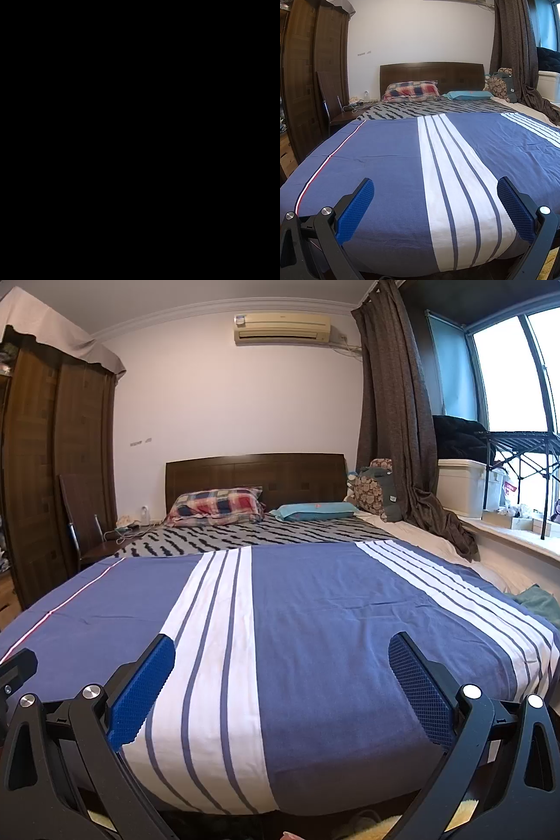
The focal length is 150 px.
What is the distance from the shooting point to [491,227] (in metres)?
0.267

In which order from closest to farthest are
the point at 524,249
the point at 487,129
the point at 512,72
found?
the point at 524,249, the point at 487,129, the point at 512,72

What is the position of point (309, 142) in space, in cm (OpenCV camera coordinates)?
(-117.7, 3.3, 129.3)

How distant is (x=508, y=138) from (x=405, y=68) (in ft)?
5.643

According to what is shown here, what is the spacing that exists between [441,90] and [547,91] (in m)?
1.367

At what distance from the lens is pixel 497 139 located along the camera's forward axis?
2.050 feet

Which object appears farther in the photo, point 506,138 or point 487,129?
point 487,129

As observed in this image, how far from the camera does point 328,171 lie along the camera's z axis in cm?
46.7

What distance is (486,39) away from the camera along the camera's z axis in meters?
1.751

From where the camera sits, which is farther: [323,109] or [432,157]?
[323,109]

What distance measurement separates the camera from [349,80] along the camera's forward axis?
2.017 meters

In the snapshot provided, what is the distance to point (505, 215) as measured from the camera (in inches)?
10.87

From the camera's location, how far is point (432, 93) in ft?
5.437

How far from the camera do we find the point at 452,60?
191.9 cm

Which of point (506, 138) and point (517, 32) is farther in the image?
point (517, 32)

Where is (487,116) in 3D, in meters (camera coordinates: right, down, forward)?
(0.472, -0.167, 0.993)

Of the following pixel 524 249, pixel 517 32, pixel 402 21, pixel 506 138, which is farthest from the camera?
pixel 402 21

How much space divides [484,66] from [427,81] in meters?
0.948

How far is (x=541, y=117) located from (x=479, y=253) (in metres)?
1.275

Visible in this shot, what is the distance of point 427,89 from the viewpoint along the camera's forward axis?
5.442 feet

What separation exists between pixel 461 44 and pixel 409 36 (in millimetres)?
755

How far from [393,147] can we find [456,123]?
1.387ft

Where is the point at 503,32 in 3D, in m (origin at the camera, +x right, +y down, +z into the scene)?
(1.101, -1.469, 1.456)
